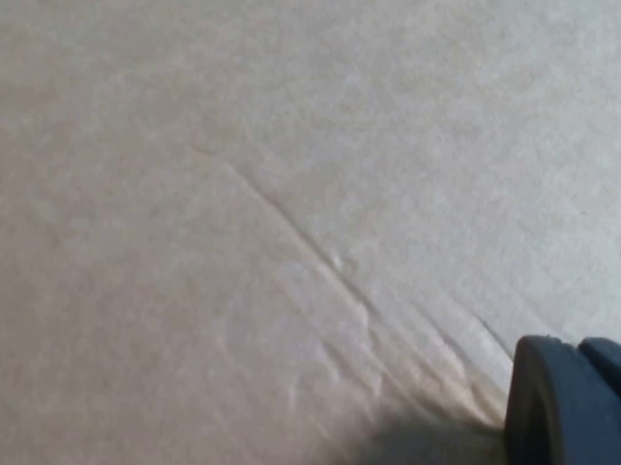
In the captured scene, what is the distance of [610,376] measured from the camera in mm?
100

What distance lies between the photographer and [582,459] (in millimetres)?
75

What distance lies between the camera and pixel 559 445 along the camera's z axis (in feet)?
0.26

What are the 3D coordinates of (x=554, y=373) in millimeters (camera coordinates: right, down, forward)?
(34, 20, 99)

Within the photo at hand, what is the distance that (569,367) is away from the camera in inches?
4.05

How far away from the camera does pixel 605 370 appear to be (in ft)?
0.34

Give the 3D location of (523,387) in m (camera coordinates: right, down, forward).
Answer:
(0.033, 0.024, 0.108)

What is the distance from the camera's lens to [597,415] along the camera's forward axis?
0.09 metres

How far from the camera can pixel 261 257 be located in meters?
0.14

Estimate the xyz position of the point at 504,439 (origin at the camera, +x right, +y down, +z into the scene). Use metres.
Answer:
(0.034, 0.036, 0.122)

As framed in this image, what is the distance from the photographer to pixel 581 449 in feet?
0.25

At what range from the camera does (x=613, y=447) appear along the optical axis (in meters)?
0.08
